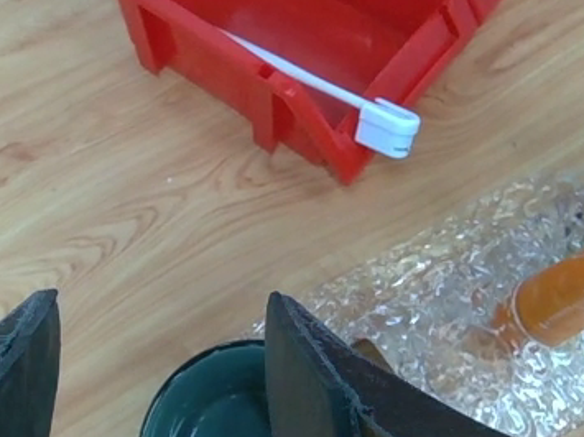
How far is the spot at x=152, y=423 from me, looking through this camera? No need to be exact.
About 0.27 m from the camera.
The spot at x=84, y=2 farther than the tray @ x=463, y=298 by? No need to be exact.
Estimated 0.07 m.
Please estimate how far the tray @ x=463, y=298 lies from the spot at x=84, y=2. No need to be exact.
Estimated: 0.30 m.
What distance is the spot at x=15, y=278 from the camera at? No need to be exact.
Its depth is about 0.38 m.
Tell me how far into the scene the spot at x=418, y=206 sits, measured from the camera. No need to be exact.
0.40 m.
